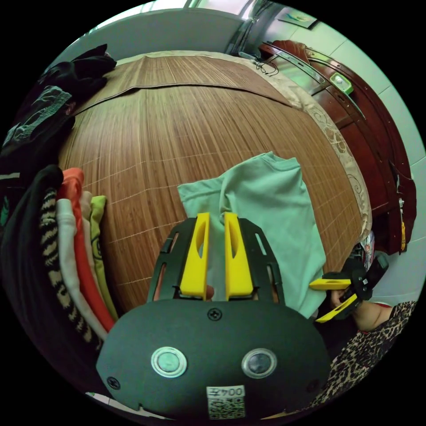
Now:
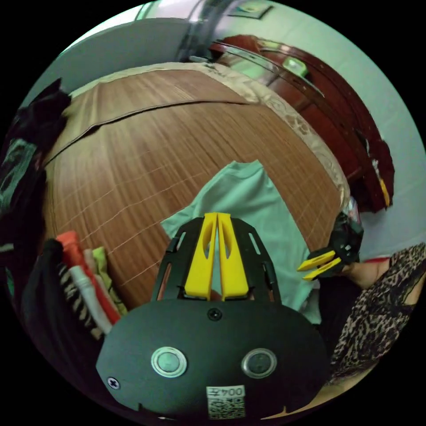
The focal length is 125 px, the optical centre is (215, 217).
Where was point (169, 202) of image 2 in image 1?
[191, 170]
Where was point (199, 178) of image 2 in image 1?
[229, 155]
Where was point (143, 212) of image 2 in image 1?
[159, 172]
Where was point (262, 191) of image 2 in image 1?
[294, 190]
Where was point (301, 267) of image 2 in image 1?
[315, 284]
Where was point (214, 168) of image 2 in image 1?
[247, 152]
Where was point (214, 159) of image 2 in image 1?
[248, 143]
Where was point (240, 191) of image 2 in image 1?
[270, 180]
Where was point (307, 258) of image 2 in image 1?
[322, 276]
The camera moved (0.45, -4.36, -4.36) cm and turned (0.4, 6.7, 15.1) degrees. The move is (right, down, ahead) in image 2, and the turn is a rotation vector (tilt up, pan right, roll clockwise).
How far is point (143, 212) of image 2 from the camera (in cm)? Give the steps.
In image 1: (159, 172)
Lens distortion: too large to triangulate
Depth by eye ≈ 26.5 cm
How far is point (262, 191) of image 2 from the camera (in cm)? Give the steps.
In image 1: (294, 190)
Lens distortion: too large to triangulate
Depth by eye ≈ 37.1 cm
